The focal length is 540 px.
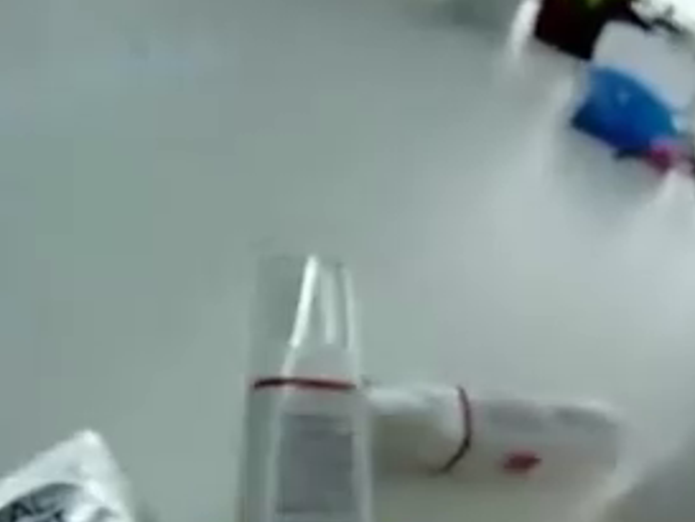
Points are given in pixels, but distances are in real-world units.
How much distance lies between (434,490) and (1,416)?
17.5 centimetres

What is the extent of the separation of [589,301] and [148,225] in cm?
26.6

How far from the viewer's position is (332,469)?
108 mm

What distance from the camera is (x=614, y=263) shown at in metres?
0.362

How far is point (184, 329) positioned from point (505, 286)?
0.182 meters

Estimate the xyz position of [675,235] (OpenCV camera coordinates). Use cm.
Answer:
(30.4, -2.9, 43.3)

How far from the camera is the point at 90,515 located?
0.156m

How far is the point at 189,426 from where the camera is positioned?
194mm

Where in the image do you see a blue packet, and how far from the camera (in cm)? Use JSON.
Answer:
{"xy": [617, 115], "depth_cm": 52.2}

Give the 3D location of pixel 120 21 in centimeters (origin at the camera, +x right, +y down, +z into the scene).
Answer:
(-23.2, -26.1, 50.0)

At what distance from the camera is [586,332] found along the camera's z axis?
0.971ft

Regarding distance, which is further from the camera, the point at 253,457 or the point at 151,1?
the point at 151,1

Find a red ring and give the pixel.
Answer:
(464, 444)

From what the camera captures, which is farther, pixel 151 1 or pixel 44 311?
pixel 151 1

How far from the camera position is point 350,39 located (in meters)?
0.577

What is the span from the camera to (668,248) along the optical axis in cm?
41.0

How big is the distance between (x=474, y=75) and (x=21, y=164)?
18.99 inches

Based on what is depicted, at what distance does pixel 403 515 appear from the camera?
0.617 feet

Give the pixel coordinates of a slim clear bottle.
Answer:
(304, 510)

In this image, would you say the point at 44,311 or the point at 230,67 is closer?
the point at 44,311
